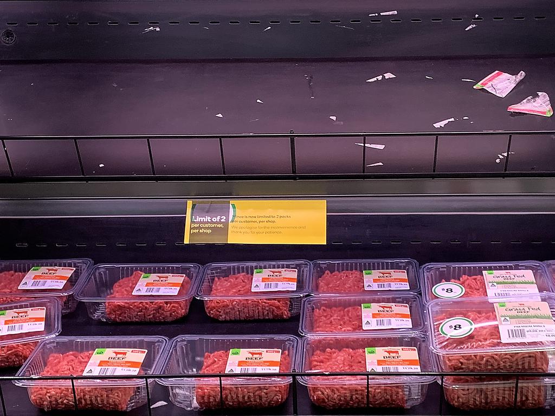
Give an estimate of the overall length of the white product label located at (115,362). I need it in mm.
~98 millimetres.
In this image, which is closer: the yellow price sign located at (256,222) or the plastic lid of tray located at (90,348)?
The yellow price sign.
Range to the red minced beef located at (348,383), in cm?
~129.1 centimetres.
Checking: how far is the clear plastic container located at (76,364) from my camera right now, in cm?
~136.8 centimetres.
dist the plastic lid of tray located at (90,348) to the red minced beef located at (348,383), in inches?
~17.2 inches.
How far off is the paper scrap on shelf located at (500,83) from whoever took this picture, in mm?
~1353 millimetres.
